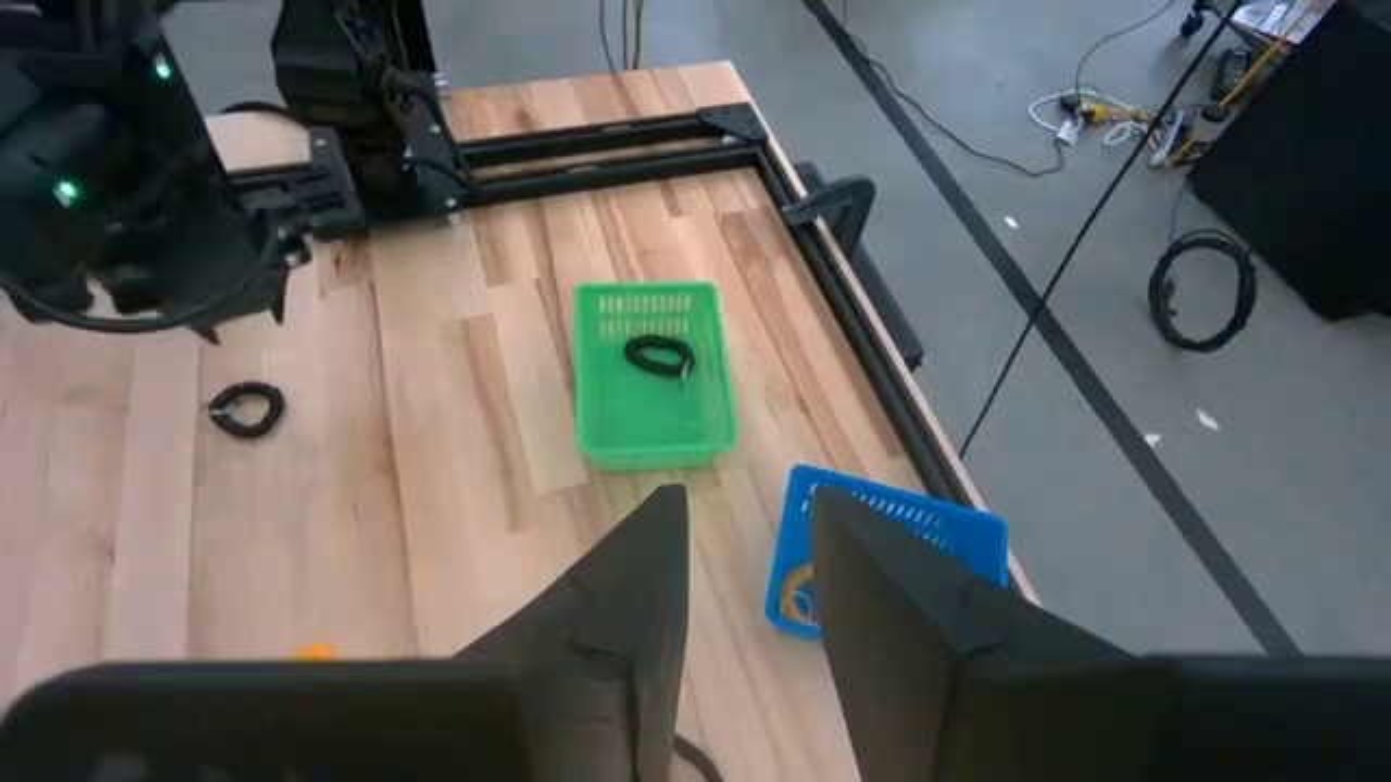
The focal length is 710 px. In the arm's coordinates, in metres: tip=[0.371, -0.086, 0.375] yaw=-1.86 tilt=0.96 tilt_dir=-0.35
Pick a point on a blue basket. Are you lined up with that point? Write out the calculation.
Blue basket: at (963, 531)
Spot straight below the gripper: below the picture
Gap right in the picture ≈ 0.215 m
Gap up in the picture ≈ 0.157 m
Picture right, in the arm's axes = (cos(yaw), sin(yaw)) = (cos(-1.86), sin(-1.86)) = (-0.285, -0.958)
Picture up, in the arm's axes = (-sin(yaw), cos(yaw)) = (0.958, -0.285)
Move = gap right · picture right + gap up · picture up = 0.215 · (-0.285, -0.958) + 0.157 · (0.958, -0.285) = (0.089, -0.251) m
New position = tip + move = (0.371, -0.086) + (0.089, -0.251) = (0.460, -0.337) m
Length of the move = √(0.089² + (-0.251)²) = 0.266 m
Lined up (within 0.02 m)? 0.266 ≥ 0.02, so no
